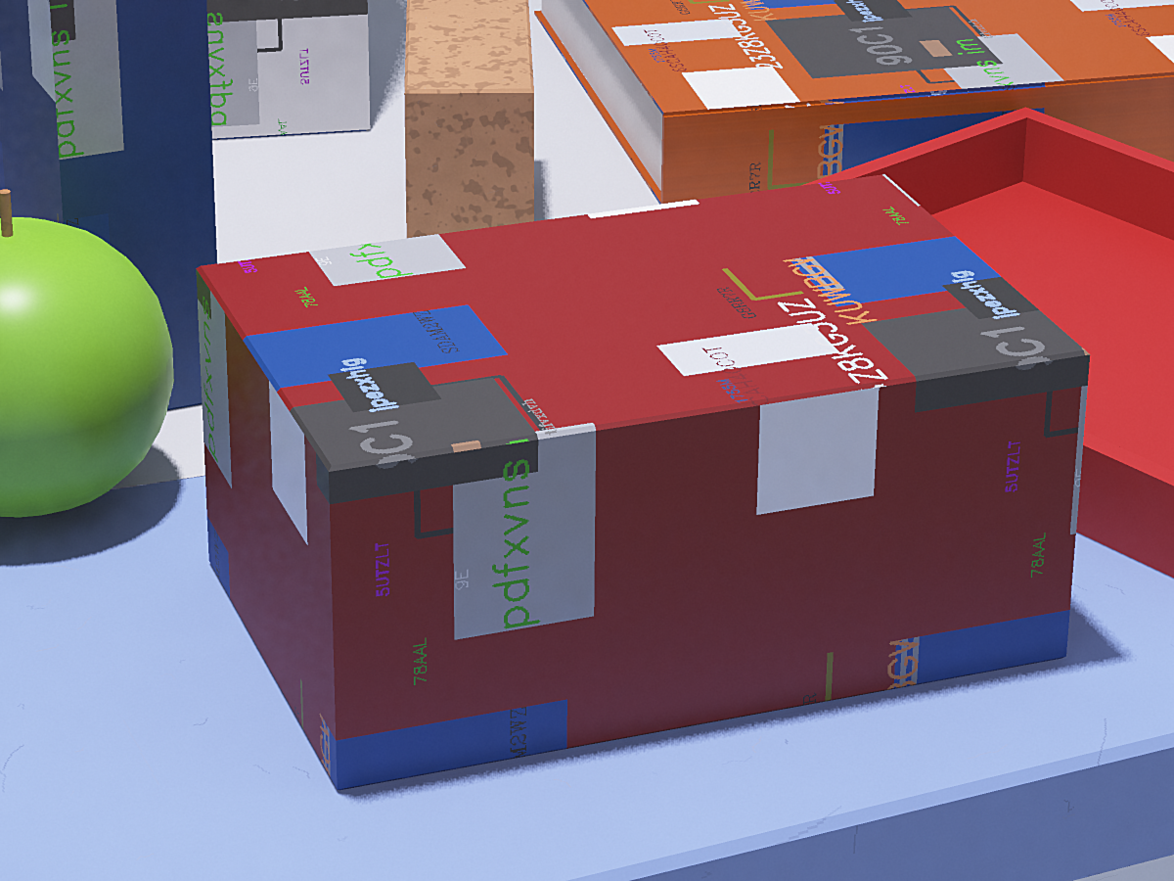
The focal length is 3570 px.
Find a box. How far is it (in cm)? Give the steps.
Position in the image: (468, 115)
Edge pixels: (405, 119), (533, 119)
Size in the image = 533 − 405 = 128 px
Physical size ≈ 3.2 cm
Distance from the camera = focal length × physical size ÷ size in the image = 3570 × 3.2 ÷ 128 = 89.2 cm
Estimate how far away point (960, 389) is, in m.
0.703
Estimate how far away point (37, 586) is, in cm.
76.6
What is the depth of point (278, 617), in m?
0.719
